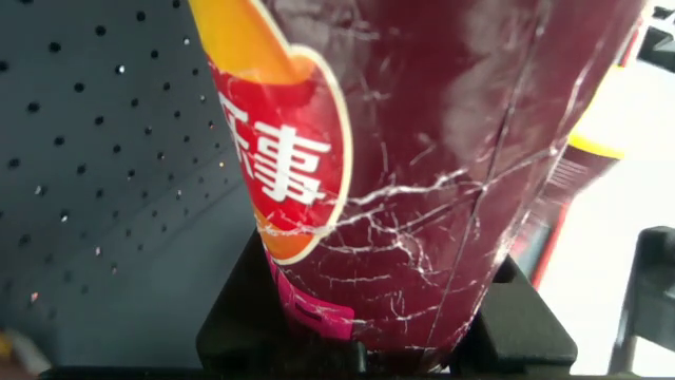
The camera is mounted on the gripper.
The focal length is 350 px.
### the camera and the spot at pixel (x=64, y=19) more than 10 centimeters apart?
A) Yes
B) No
A

